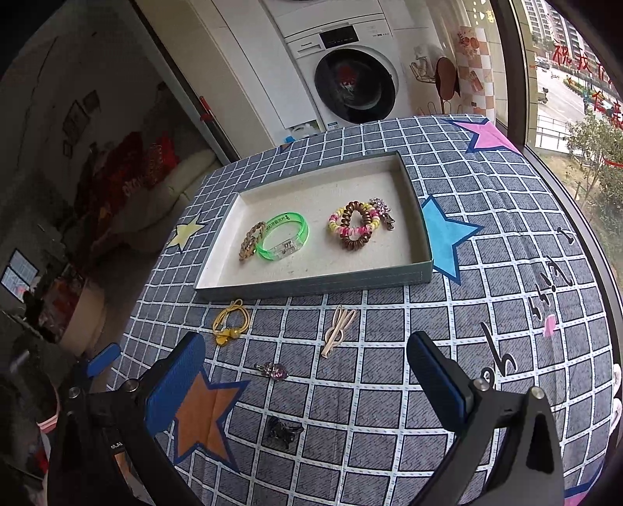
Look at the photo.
What distance separates the sparkly clip at (x=384, y=212) from the camera?
A. 10.9 inches B. 6.7 inches C. 4.1 inches D. 2.5 inches
A
What distance separates the point at (x=118, y=285) from the camera?
A. 68.1 inches B. 142.9 inches
A
What distance separates the small rhinestone clip at (x=272, y=369) from the camera?
A. 8.8 inches B. 5.1 inches
A
What distance separates the shallow grey tray at (x=311, y=288) from the camera?
A. 9.8 inches B. 14.4 inches C. 6.7 inches
A
What distance separates the beige clip at (x=337, y=329) from the camera?
A. 8.9 inches B. 1.8 inches C. 4.0 inches D. 0.8 inches
A
What distance separates the point at (x=465, y=341) from the camera?
A. 4.1 inches B. 6.6 inches
B
The point at (x=276, y=353) and the point at (x=149, y=131): which is further from the camera?
A. the point at (x=276, y=353) B. the point at (x=149, y=131)
B
